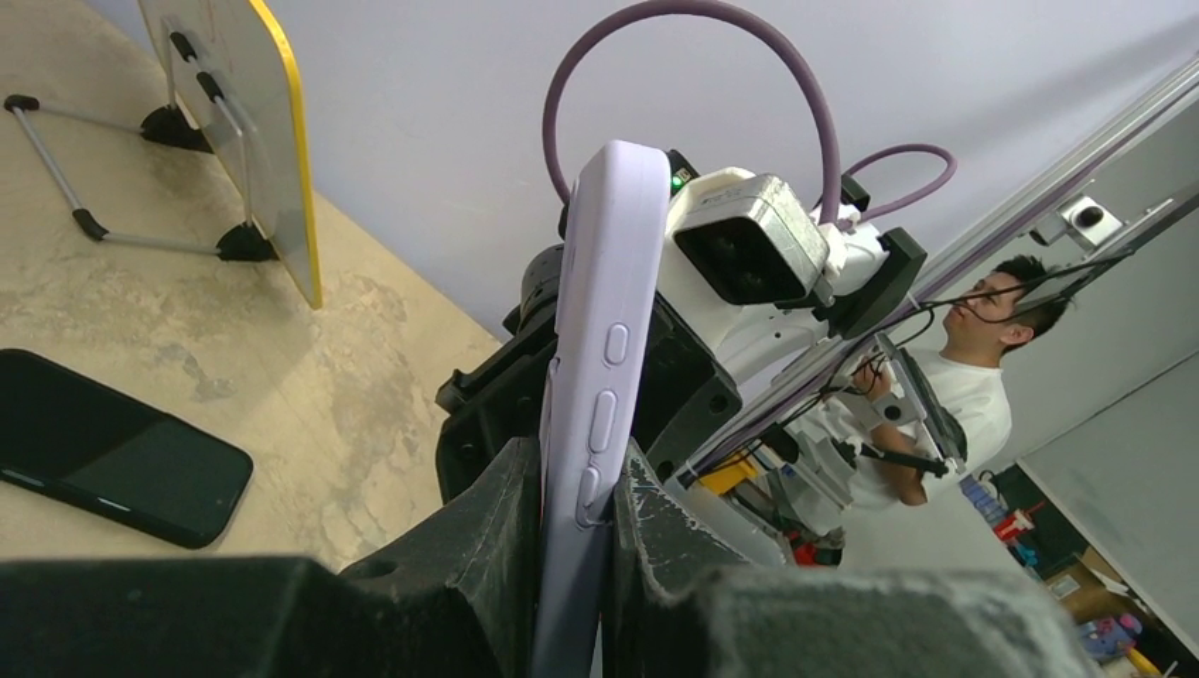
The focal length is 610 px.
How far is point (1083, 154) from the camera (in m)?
0.714
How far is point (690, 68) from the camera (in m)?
0.686
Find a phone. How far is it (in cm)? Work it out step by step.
Pixel: (102, 452)
Endpoints: (82, 508), (132, 398)
Size in the image = sqrt((132 - 82)**2 + (508 - 398)**2) = 121 px
Real size ~ 7.3 cm
Distance = focal length * real size / size in the image = 610 * 7.3 / 121 = 36.8 cm
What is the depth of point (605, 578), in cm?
11.0
